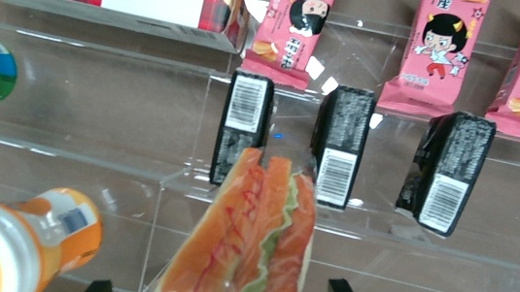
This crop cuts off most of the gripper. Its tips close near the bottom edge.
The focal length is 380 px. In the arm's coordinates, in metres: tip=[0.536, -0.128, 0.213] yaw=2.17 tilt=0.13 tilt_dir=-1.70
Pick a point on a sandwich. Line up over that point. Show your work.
Sandwich: at (243, 262)
Where the gripper would land: (223, 284)
Gap right in the image ~ 0.009 m
Gap up in the image ~ 0.012 m
Image right, in the arm's axes = (cos(yaw), sin(yaw)) = (cos(2.17), sin(2.17)) = (-0.564, 0.826)
Image up, in the arm's axes = (-sin(yaw), cos(yaw)) = (-0.826, -0.564)
Move = gap right * image right + gap up * image up = 0.009 * (-0.564, 0.826) + 0.012 * (-0.826, -0.564) = (-0.015, 0.001) m
Target = tip + move = (0.536, -0.128) + (-0.015, 0.001) = (0.521, -0.127) m
Distance to move = sqrt((-0.015)**2 + 0.001**2) = 0.015 m
Lined up to begin with (within 0.02 m)? 0.015 < 0.02, so yes
